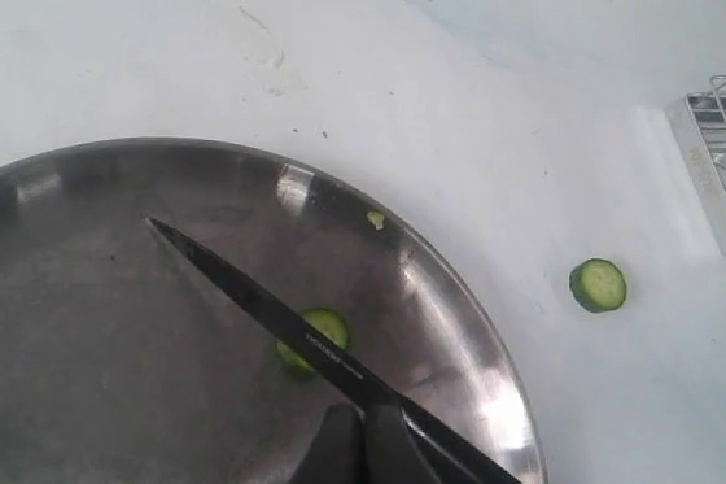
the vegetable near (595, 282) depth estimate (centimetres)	31.4
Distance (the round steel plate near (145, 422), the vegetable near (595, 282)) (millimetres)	217
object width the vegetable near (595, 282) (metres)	0.026
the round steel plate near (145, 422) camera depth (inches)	8.7
